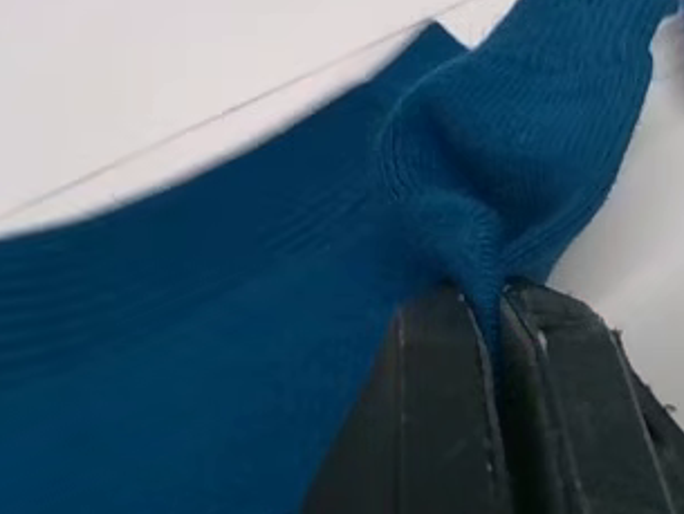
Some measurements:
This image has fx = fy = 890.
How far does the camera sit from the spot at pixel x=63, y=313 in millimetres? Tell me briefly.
Roughly 137mm from the viewpoint.
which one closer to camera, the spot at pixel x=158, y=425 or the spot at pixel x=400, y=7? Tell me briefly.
The spot at pixel x=158, y=425 is closest.
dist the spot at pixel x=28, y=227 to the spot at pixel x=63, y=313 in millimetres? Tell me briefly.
Somewhere around 40mm.
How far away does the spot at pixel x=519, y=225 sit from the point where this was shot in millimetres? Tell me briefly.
110mm or so.
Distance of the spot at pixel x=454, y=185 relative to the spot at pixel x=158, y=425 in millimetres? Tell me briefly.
The distance is about 51mm.
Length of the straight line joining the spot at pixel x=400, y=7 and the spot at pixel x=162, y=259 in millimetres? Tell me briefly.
97mm
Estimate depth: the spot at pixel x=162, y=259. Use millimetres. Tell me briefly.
143mm.
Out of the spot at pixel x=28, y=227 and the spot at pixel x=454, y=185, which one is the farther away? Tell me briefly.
The spot at pixel x=28, y=227.
